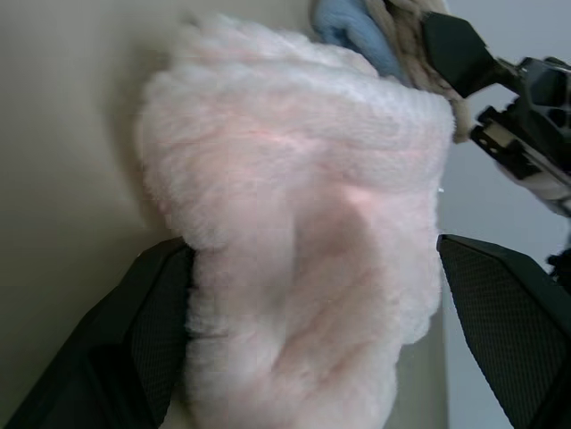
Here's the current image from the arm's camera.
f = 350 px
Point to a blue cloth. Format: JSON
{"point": [352, 26]}
